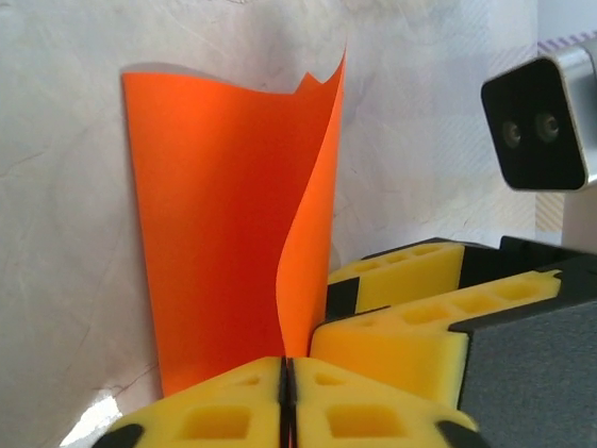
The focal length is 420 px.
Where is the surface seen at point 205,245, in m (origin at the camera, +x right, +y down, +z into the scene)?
(-0.023, 0.005, 0.104)

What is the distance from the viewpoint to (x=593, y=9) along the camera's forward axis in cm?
54.4

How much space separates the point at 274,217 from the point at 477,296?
0.181 feet

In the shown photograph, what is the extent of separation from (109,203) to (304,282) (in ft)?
0.16

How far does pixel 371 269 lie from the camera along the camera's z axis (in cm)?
14.9

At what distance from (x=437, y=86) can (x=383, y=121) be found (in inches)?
3.05

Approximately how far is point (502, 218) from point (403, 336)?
350 millimetres

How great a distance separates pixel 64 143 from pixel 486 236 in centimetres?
34.1

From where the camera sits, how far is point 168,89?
98mm

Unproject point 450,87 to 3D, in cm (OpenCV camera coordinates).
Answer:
(9.6, -8.6, 26.6)

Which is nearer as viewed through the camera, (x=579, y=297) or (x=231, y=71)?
(x=579, y=297)

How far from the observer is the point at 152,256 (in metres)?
0.10

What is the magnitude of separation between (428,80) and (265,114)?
0.498 ft

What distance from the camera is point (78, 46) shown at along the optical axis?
0.08m

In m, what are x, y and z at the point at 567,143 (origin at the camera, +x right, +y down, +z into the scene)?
(0.078, -0.024, 0.123)

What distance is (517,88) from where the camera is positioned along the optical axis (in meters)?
0.14

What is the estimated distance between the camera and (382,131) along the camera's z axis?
193 millimetres

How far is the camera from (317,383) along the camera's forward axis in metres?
0.08

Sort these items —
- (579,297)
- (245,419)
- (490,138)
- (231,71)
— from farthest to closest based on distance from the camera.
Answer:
(490,138) → (231,71) → (579,297) → (245,419)

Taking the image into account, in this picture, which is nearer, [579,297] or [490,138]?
[579,297]

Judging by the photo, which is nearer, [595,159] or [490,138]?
[595,159]

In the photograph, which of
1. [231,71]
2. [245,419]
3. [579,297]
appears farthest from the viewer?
[231,71]

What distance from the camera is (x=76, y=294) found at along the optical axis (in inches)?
3.36
